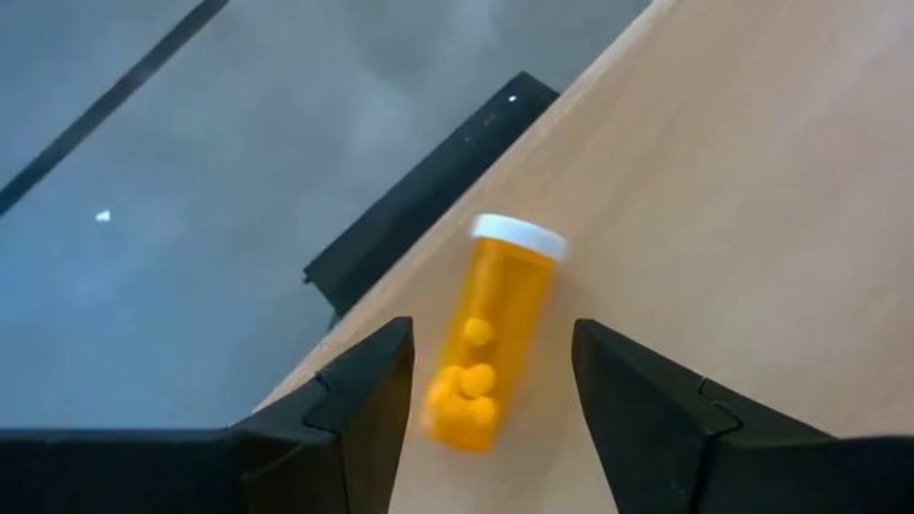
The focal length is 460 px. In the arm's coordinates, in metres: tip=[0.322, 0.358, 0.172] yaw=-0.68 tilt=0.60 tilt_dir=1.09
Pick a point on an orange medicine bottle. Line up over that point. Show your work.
Orange medicine bottle: pixel (486, 356)
Where the gripper would land: (507, 347)
Error right in the picture ≈ -0.007 m
Error up in the picture ≈ -0.003 m
Picture right, in the arm's axes = (cos(yaw), sin(yaw)) = (cos(-0.68), sin(-0.68)) = (0.778, -0.629)
Picture up, in the arm's axes = (-sin(yaw), cos(yaw)) = (0.629, 0.778)
Move = error right × picture right + error up × picture up = -0.007 × (0.778, -0.629) + (-0.003) × (0.629, 0.778) = (-0.007, 0.002) m
Target = tip + move = (0.322, 0.358) + (-0.007, 0.002) = (0.315, 0.360) m
Length of the move = √((-0.007)² + 0.002²) = 0.007 m
Already lined up (within 0.02 m)? 0.007 < 0.02, so yes
